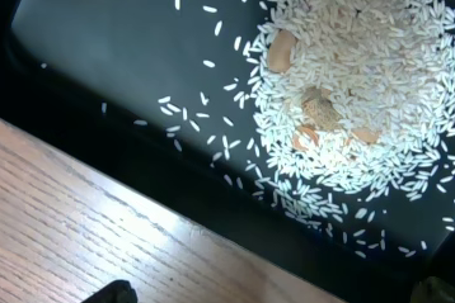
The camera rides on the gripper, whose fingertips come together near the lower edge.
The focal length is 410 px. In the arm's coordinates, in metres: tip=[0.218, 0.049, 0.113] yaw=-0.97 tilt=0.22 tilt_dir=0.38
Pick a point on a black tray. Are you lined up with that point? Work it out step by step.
Black tray: at (79, 28)
Spot straight below the gripper: (259, 163)
Offset right in the picture ≈ -0.085 m
Offset up in the picture ≈ 0.067 m
Picture right, in the arm's axes = (cos(yaw), sin(yaw)) = (cos(-0.97), sin(-0.97)) = (0.565, -0.825)
Picture up, in the arm's axes = (-sin(yaw), cos(yaw)) = (0.825, 0.565)
Move = offset right × picture right + offset up × picture up = -0.085 × (0.565, -0.825) + 0.067 × (0.825, 0.565) = (0.007, 0.108) m
Goal = tip + move = (0.218, 0.049) + (0.007, 0.108) = (0.225, 0.157) m
Distance to move = √(0.007² + 0.108²) = 0.108 m
Lined up (within 0.02 m)? 0.108 ≥ 0.02, so no
